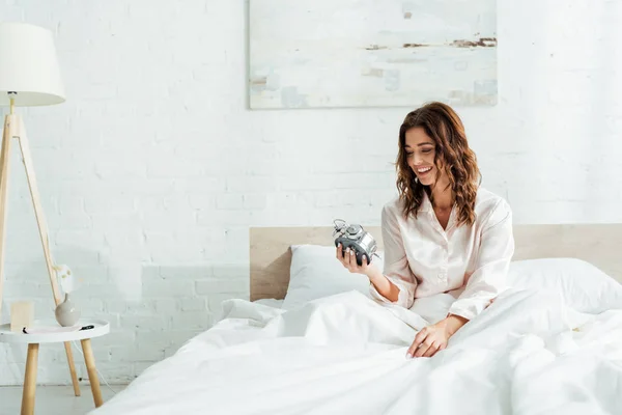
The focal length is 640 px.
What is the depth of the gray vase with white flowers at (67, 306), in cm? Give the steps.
Opposite edges: (66, 265), (66, 327)
Actual span: about 23.5 cm
Apparent span = 327 - 265 = 62 px
Distance = focal length * actual span / apparent span = 640 * 23.5 / 62 = 242.6 cm
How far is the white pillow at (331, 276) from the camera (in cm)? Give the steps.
Opposite edges: (288, 285), (370, 284)
Actual span: about 32.1 cm
Apparent span = sqrt((370 - 288)^2 + (285 - 284)^2) = 82 px
Distance = focal length * actual span / apparent span = 640 * 32.1 / 82 = 250.5 cm
